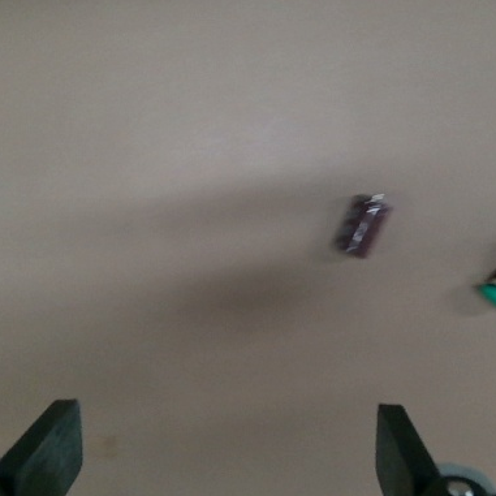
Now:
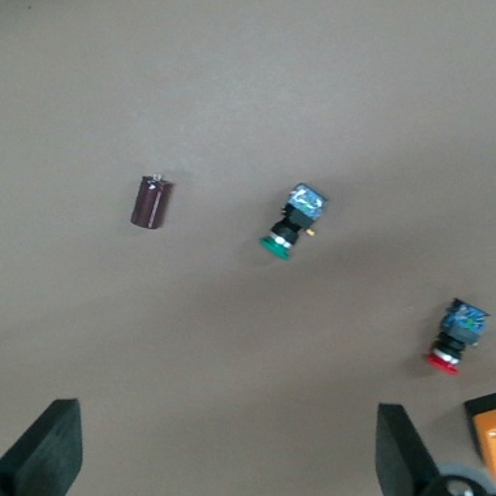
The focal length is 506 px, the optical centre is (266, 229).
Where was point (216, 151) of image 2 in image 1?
[444, 176]
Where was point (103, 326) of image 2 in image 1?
[272, 365]
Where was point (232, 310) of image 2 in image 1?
[426, 363]
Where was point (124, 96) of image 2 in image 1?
[348, 97]
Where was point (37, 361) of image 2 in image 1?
[183, 397]
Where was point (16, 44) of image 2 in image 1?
[229, 16]
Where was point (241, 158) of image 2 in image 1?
[471, 188]
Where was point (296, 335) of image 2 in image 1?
[493, 400]
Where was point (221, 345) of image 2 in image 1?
[406, 403]
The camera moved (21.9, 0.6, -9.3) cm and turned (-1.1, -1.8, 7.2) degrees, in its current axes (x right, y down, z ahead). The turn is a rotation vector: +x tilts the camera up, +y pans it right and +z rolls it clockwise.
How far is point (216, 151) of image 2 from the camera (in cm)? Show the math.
Same point in image 1: (444, 176)
Lens distortion: small
With the camera's turn undone = (444, 176) rotated by (1.1, 1.8, -7.2) degrees = (454, 142)
Shift in x = 454 - 216 = 238 px
Pixels from centre = 454 - 266 = 188 px
Depth = (focal length * move right - pixels from centre * move ahead) / shift = (506 * 21.9 - 188 * (-9.3)) / 238 = (11081.4 - (-1748.4)) / 238 = 12829.8 / 238 = 53.9 cm
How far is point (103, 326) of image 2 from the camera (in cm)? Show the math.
Same point in image 1: (272, 365)
Lens distortion: small
With the camera's turn undone = (272, 365) rotated by (1.1, 1.8, -7.2) degrees = (304, 352)
Shift in x = 304 - 103 = 201 px
Pixels from centre = 304 - 266 = 38 px
Depth = (focal length * move right - pixels from centre * move ahead) / shift = (506 * 21.9 - 38 * (-9.3)) / 201 = (11081.4 - (-353.4)) / 201 = 11434.8 / 201 = 56.9 cm
